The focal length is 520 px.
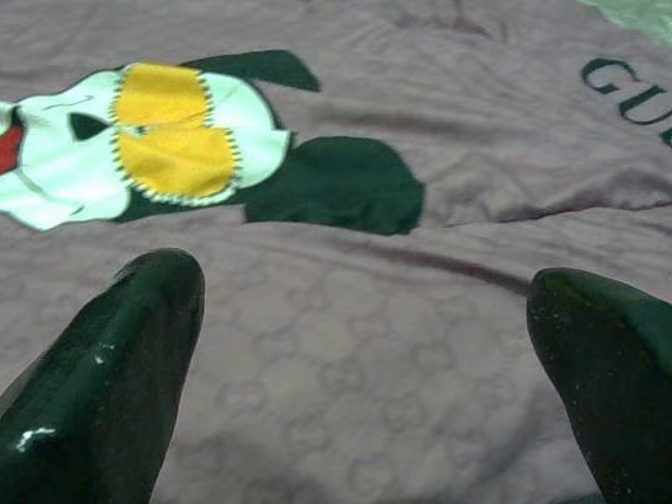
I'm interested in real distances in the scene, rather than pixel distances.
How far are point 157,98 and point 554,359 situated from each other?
32.7cm

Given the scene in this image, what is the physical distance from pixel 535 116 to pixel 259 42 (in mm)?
236

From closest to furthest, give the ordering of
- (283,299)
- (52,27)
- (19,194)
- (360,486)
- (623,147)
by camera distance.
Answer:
(360,486) → (283,299) → (19,194) → (623,147) → (52,27)

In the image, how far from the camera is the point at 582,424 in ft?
0.274

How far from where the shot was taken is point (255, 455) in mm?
174

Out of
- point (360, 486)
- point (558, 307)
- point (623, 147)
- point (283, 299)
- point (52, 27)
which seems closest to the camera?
point (558, 307)

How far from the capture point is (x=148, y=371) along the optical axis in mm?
72

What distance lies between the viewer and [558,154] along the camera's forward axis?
1.075ft

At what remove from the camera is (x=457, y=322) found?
21.0 centimetres

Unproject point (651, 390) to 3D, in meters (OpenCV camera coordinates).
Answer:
(0.040, 0.018, 0.065)

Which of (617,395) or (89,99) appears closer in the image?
(617,395)

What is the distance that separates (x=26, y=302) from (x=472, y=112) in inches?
11.66

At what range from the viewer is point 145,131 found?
312mm

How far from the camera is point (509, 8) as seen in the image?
0.550m

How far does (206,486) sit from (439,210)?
0.180 metres

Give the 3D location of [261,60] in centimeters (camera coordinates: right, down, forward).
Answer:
(-5.9, -15.3, 41.1)

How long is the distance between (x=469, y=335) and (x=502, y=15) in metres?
0.447

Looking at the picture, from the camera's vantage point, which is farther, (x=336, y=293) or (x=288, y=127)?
(x=288, y=127)

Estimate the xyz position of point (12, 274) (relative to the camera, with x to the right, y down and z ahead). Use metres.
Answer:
(-0.133, 0.009, 0.213)

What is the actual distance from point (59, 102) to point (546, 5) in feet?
1.603

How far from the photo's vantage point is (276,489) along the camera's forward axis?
0.175m

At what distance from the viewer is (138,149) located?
0.285m
